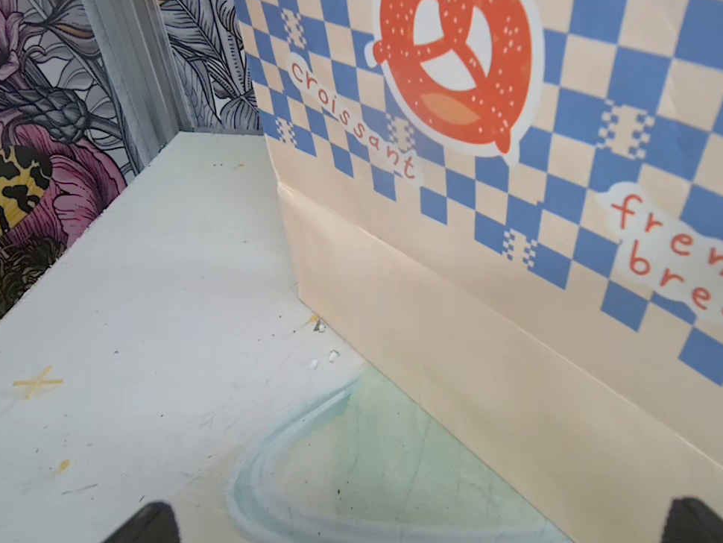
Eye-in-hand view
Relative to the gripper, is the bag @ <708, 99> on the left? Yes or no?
No.
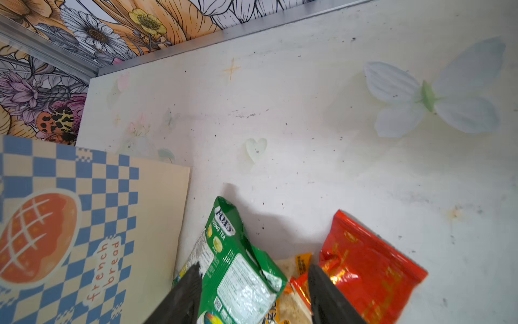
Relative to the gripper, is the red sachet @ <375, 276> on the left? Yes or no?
No.
